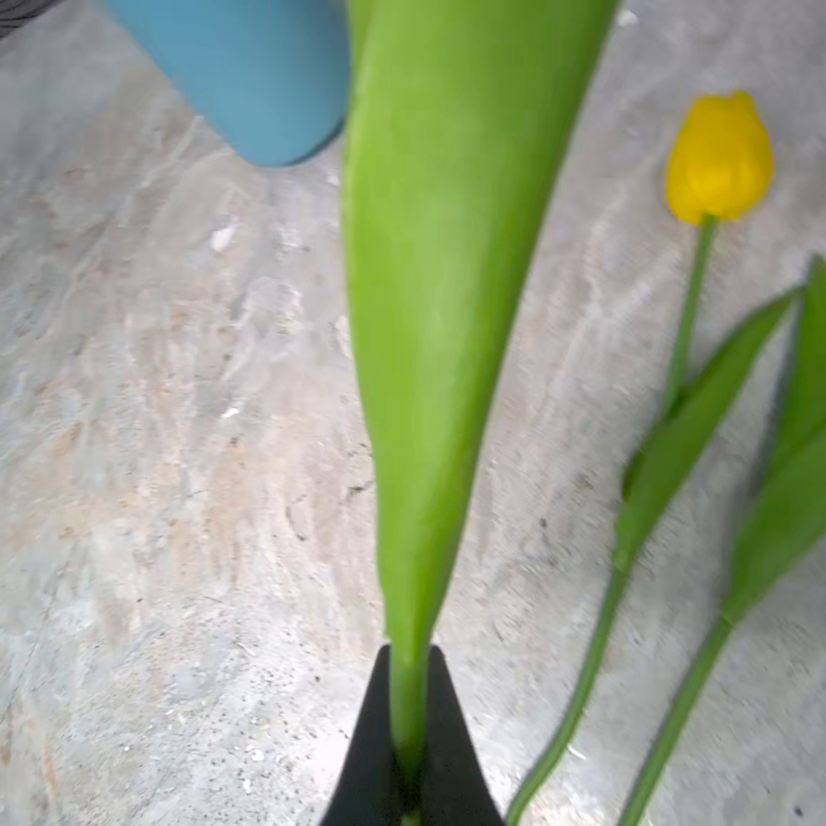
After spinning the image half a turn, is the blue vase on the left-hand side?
no
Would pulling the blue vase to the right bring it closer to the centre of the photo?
yes
